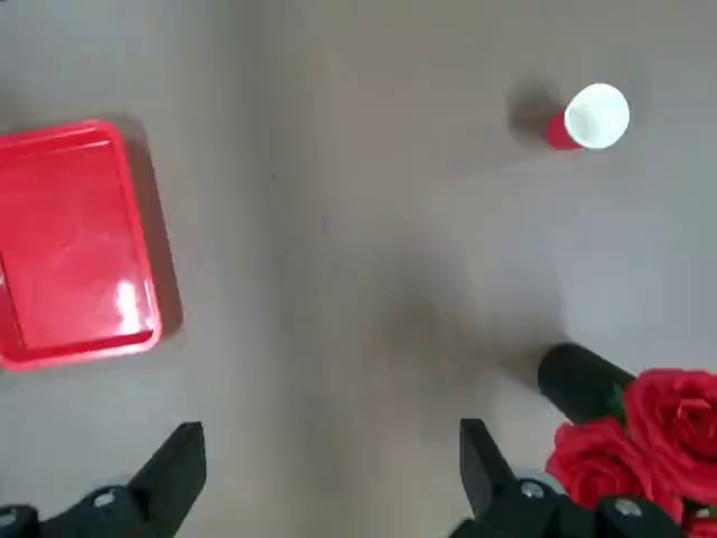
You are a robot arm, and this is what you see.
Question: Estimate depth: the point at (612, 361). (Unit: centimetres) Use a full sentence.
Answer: The point at (612, 361) lies at roughly 63.3 cm from the camera.

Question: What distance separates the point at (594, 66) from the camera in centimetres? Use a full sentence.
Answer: The distance from the camera to the point at (594, 66) is 59.3 cm.

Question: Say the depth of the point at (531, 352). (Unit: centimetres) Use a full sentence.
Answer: The camera's distance to the point at (531, 352) comes out to 63.5 cm.

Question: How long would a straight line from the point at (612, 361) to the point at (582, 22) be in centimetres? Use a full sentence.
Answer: The Euclidean distance from the point at (612, 361) to the point at (582, 22) measures 47.9 cm.

